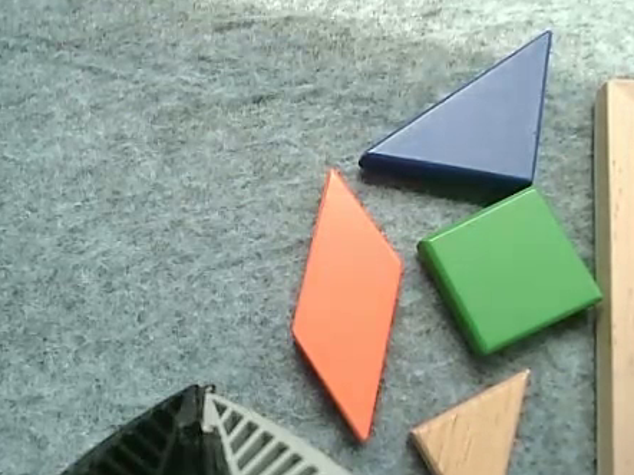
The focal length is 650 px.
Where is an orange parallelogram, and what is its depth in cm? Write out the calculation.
Pixel: (349, 303)
Endpoints: (299, 296), (393, 314)
Size in pixels = √((393 − 299)² + (314 − 296)²) = 96 px
Physical size ≈ 2.5 cm
Depth = focal length × physical size / size in pixels = 650 × 2.5 / 96 = 16.9 cm
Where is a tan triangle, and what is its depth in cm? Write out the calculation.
Pixel: (475, 455)
Endpoints: (415, 441), (508, 462)
Size in pixels = √((508 − 415)² + (462 − 441)²) = 95 px
Physical size ≈ 2.3 cm
Depth = focal length × physical size / size in pixels = 650 × 2.3 / 95 = 15.7 cm
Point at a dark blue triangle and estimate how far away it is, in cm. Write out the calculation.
Pixel: (475, 116)
Endpoints: (451, 94), (515, 190)
Size in pixels = √((515 − 451)² + (190 − 94)²) = 115 px
Physical size ≈ 3.2 cm
Depth = focal length × physical size / size in pixels = 650 × 3.2 / 115 = 18.1 cm
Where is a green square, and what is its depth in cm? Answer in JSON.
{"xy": [509, 267], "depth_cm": 17.2}
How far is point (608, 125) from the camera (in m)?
0.18
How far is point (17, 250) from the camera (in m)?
0.19
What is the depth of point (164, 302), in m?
0.19
